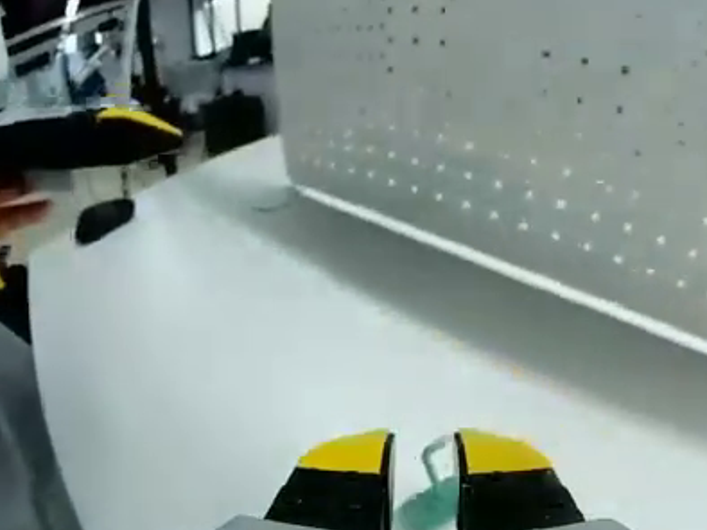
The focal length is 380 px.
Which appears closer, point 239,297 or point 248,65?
point 239,297

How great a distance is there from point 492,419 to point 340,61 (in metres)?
0.309

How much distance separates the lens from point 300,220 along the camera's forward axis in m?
0.399

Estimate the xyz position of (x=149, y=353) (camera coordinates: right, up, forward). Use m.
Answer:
(-0.159, -0.067, 0.258)

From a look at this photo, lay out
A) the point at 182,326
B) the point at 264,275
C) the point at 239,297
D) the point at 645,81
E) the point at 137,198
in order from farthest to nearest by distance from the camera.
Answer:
the point at 137,198, the point at 264,275, the point at 239,297, the point at 182,326, the point at 645,81

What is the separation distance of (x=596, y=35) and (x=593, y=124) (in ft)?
0.192

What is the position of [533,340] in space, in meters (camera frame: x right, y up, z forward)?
(0.121, -0.053, 0.235)

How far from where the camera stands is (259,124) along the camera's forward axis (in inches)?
99.74

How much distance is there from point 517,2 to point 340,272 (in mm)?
246

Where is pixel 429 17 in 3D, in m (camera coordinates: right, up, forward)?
(0.048, 0.180, 0.230)

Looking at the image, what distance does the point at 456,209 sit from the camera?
0.302 m

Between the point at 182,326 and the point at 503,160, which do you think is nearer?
the point at 503,160

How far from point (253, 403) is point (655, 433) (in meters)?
0.246

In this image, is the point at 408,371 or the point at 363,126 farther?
the point at 363,126

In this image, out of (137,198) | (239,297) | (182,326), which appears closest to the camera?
(182,326)

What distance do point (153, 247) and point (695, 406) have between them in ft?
1.670

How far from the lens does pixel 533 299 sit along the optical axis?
0.876 feet

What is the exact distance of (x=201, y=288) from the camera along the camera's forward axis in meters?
0.318

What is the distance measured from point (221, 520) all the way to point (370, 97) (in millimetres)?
324

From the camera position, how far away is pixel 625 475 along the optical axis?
0.143 meters

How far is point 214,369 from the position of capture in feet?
0.799

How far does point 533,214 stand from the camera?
0.832ft

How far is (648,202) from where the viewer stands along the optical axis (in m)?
0.185
